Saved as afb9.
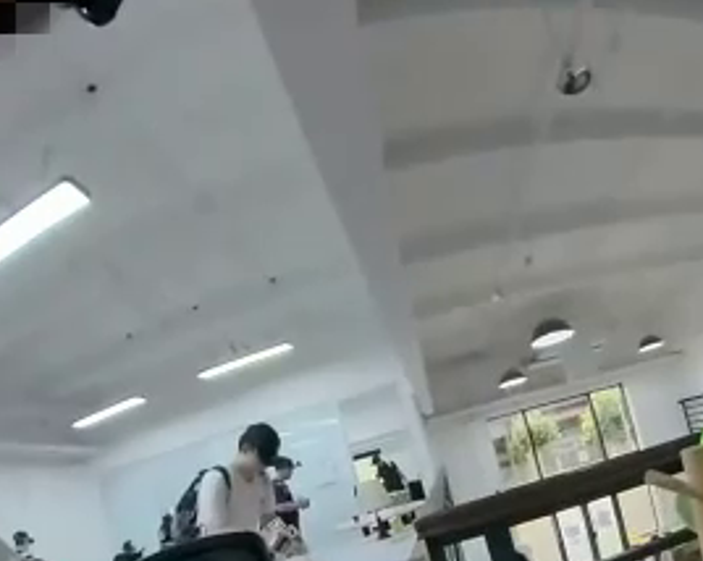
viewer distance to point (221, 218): 4.11 m
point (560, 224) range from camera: 4.78 m
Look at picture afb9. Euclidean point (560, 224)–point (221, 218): 3.85 m
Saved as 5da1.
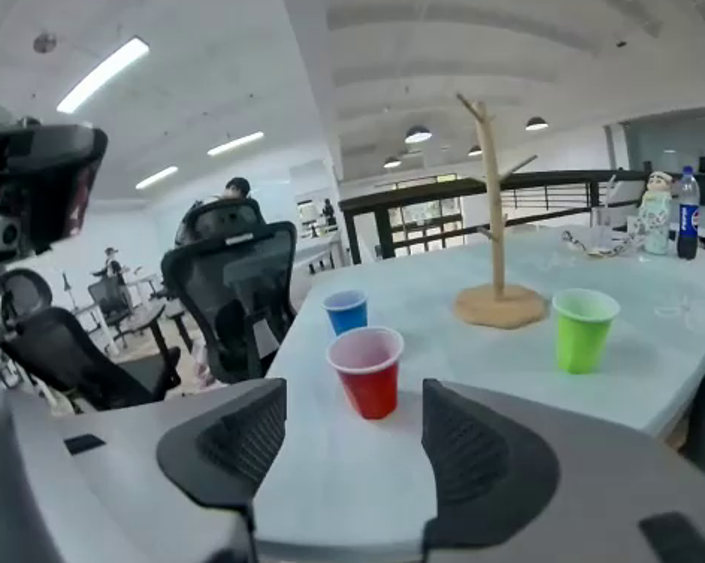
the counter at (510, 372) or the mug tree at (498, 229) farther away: The mug tree
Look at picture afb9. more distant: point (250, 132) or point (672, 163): Point (672, 163)
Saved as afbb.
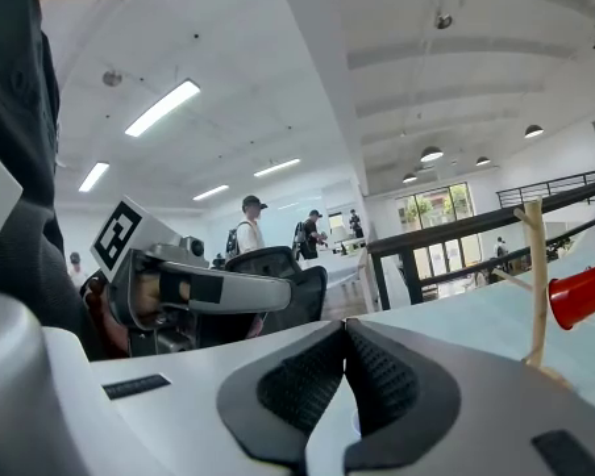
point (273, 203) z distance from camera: 6.17 m
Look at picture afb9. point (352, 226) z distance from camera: 1.93 m
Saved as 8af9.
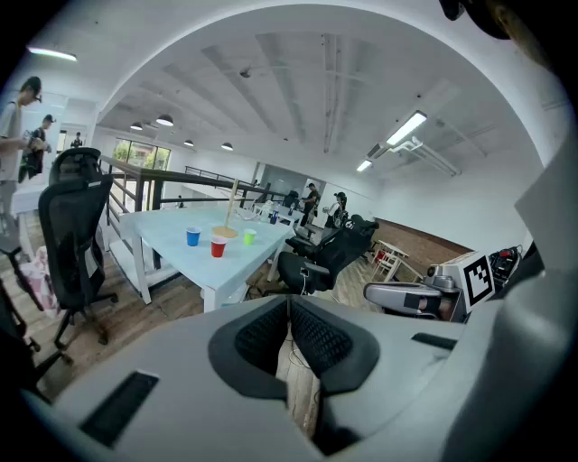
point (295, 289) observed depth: 1.26 m
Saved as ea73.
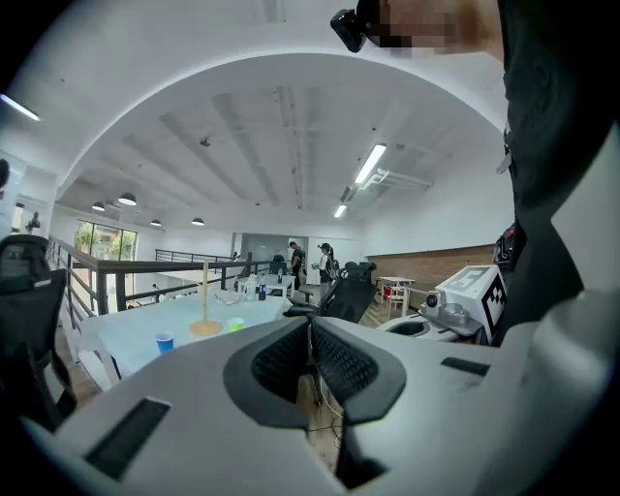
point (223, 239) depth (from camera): 5.87 m
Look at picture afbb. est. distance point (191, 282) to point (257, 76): 3.87 m
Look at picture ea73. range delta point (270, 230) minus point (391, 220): 1.70 m
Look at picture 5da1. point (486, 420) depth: 0.06 m
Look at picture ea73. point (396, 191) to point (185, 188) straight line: 7.50 m
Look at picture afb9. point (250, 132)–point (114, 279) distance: 2.24 m
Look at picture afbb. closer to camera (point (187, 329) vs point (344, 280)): Point (187, 329)
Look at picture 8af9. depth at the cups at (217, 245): 0.56 m
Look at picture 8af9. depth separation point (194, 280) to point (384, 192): 4.70 m
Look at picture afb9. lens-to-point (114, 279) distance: 4.35 m
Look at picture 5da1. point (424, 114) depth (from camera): 4.80 m
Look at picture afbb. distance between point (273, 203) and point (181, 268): 6.16 m
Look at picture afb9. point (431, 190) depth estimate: 4.29 m
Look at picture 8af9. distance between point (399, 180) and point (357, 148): 2.03 m
